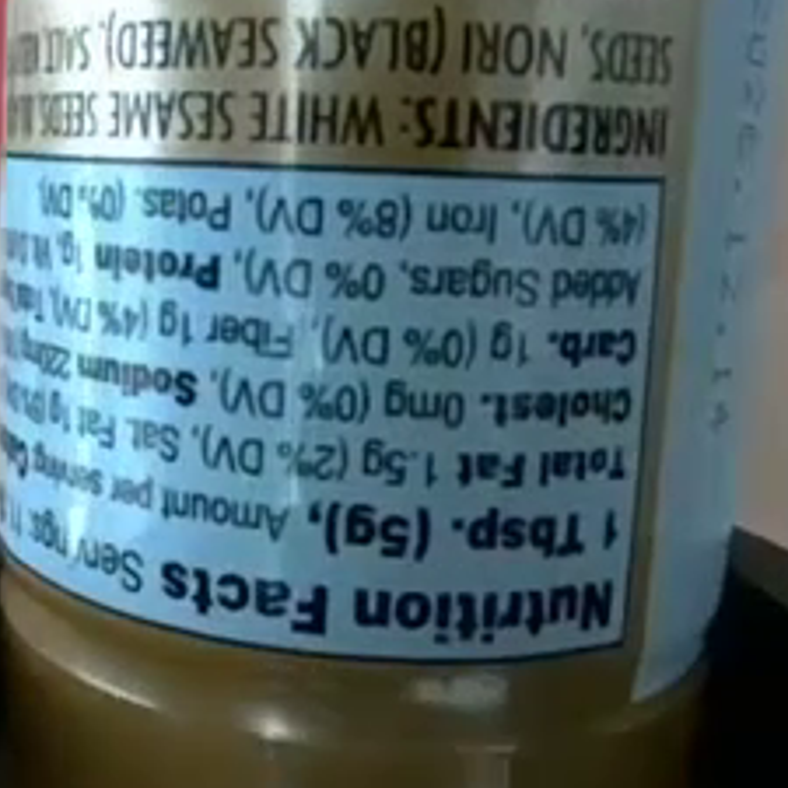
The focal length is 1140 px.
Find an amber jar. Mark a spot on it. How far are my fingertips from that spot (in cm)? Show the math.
Where the fingertips would meet: at (343, 561), depth ≈ 11.0 cm
Amber jar: at (334, 250), depth ≈ 6.6 cm
Ahead = object depth - fingertip depth = 6.6 - 11.0 = -4.4 cm
Right of the fingertips ≈ -0.5 cm
Down from the fingertips ≈ -2.6 cm
Distance = √(ahead² + right² + down²) = √((-4.4)² + (-0.5)² + (-2.6)²) = 5.1 cm
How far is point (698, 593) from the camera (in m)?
0.077
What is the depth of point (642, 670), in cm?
7.3
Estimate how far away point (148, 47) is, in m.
0.068
